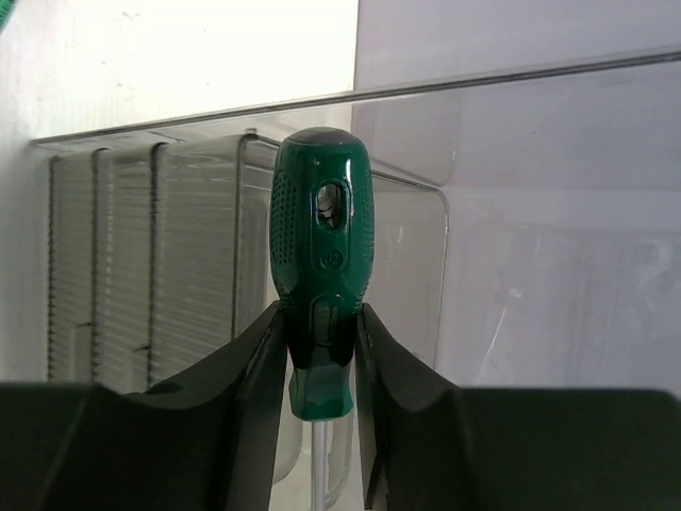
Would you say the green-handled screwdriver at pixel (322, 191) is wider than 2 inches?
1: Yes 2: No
2
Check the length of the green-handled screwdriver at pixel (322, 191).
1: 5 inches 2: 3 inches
2
